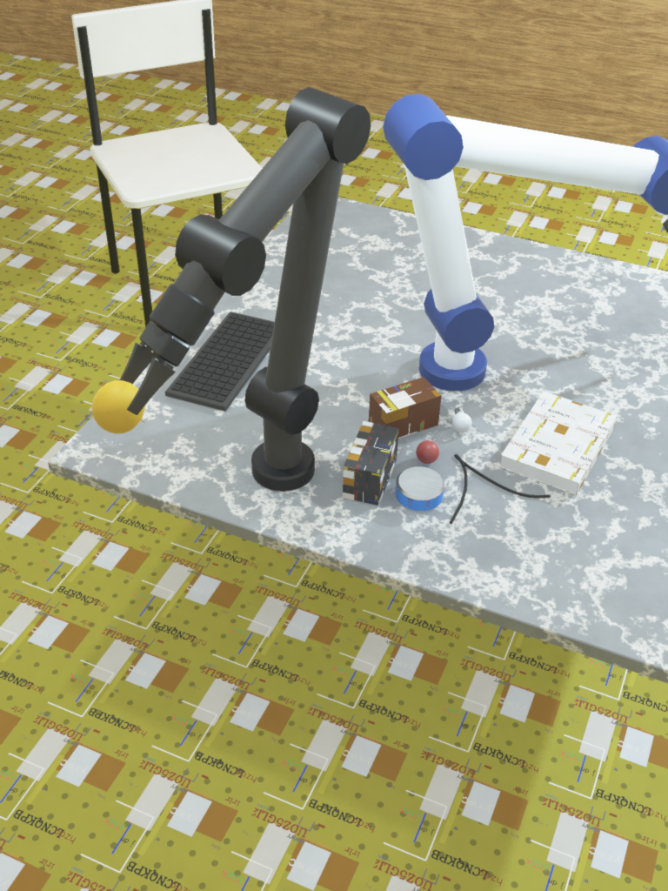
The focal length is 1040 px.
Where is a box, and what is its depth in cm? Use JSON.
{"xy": [370, 463], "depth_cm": 179.2}
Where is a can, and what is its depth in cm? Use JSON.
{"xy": [419, 488], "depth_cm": 180.8}
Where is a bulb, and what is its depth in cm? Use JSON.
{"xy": [461, 420], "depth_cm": 195.2}
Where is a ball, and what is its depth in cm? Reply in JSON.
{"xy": [427, 452], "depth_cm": 187.9}
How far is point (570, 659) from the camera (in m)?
2.353
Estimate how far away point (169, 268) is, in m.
3.566
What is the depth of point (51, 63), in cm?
490.4
